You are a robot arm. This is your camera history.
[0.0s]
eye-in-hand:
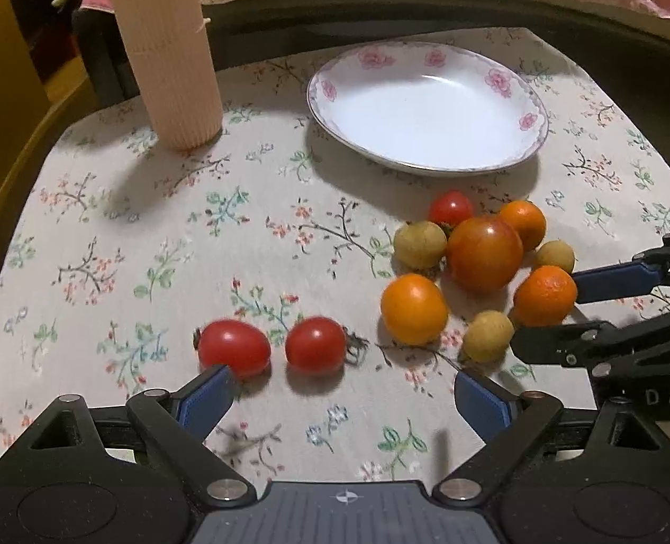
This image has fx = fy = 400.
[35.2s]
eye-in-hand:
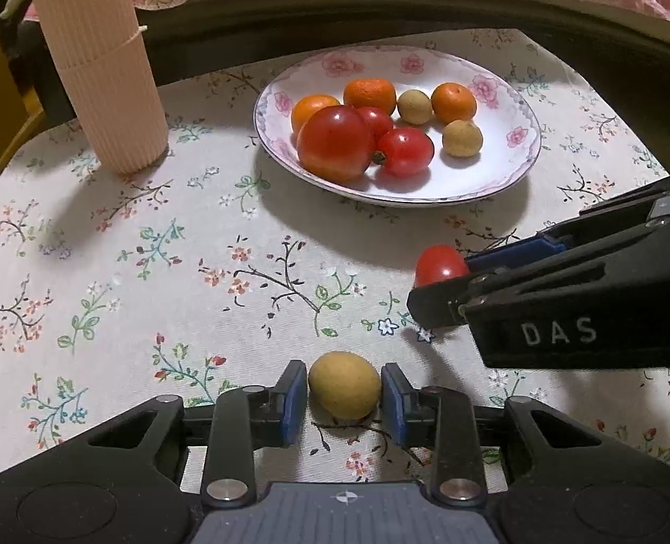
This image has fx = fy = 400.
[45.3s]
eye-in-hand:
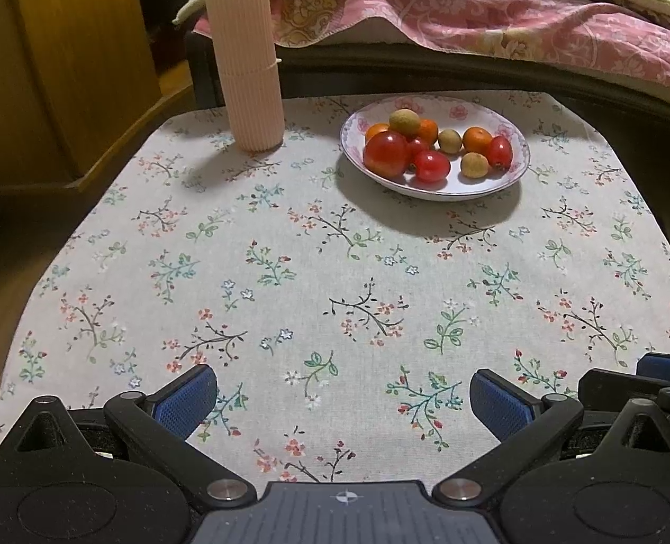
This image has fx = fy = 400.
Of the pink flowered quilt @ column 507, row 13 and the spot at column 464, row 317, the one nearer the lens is the spot at column 464, row 317.
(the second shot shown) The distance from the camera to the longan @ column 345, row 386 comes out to 14.4 cm.
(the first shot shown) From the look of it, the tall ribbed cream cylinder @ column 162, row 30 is 20.2 cm from the camera.
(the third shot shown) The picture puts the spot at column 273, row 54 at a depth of 33.7 cm.
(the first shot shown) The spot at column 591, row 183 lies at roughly 25.8 cm from the camera.
